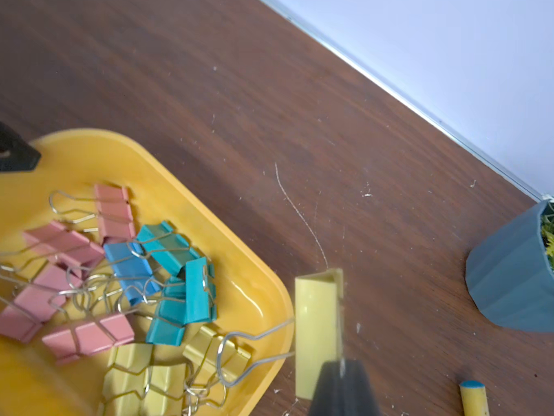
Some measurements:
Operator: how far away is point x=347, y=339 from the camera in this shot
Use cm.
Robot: 28.7 cm
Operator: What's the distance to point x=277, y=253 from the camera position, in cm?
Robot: 32.2 cm
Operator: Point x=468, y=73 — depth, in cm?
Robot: 36.4 cm
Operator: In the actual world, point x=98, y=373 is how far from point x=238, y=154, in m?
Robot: 0.247 m
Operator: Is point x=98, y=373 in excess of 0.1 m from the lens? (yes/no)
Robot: yes
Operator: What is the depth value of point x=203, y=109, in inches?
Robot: 15.7 in
